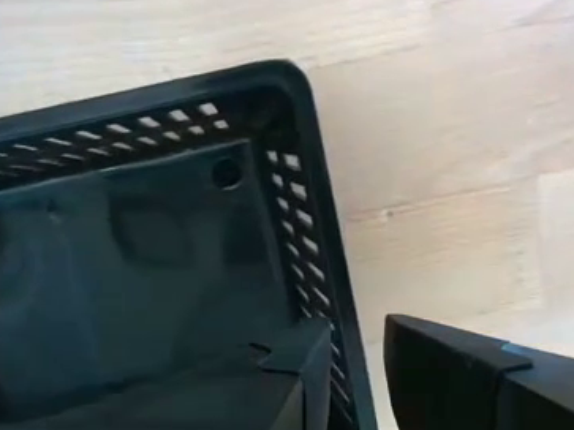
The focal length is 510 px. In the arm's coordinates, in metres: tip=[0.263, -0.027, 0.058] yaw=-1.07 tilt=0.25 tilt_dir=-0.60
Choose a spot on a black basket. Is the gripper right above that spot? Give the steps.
Black basket: at (78, 264)
Spot straight below the gripper: (292, 269)
Gap right in the image ≈ -0.068 m
Gap up in the image ≈ 0.003 m
Image right, in the arm's axes = (cos(yaw), sin(yaw)) = (cos(-1.07), sin(-1.07)) = (0.480, -0.877)
Image up, in the arm's axes = (-sin(yaw), cos(yaw)) = (0.877, 0.480)
Move = gap right · image right + gap up · image up = -0.068 · (0.480, -0.877) + 0.003 · (0.877, 0.480) = (-0.030, 0.061) m
New position = tip + move = (0.263, -0.027) + (-0.030, 0.061) = (0.233, 0.034) m
Distance to move = √((-0.030)² + 0.061²) = 0.068 m
Lined up (within 0.02 m)? 0.068 ≥ 0.02, so no
